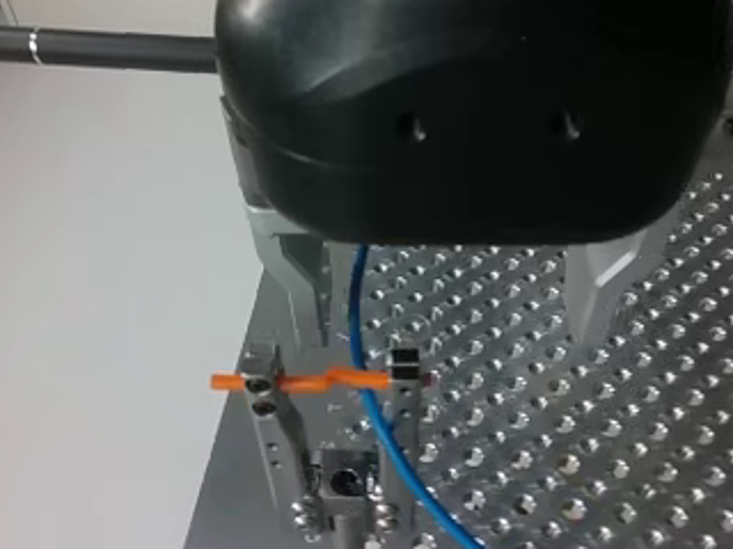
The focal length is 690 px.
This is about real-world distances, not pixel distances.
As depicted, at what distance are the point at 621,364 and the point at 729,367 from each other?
0.053 metres

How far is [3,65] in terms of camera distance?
605 millimetres

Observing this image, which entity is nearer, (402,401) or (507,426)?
(402,401)

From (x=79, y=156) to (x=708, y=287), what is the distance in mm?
418

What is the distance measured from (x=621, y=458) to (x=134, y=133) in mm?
408

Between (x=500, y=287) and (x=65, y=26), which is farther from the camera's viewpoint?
(x=65, y=26)

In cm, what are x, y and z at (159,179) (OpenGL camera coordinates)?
(-14.1, 6.5, -48.5)

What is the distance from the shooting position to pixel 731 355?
1.076 ft

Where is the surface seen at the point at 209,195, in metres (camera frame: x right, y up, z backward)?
(-0.104, 0.052, -0.470)

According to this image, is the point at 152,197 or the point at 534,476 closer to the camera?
the point at 534,476

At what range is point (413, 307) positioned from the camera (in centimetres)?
35.3

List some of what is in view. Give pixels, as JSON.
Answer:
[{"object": "cable", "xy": [383, 428]}, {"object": "orange clip", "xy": [335, 378]}]

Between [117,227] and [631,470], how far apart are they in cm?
33.2

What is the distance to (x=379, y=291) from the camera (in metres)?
0.362

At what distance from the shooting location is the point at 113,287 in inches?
16.22

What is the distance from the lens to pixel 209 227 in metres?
0.447

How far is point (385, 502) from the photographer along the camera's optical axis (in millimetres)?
154

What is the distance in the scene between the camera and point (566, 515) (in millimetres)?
273
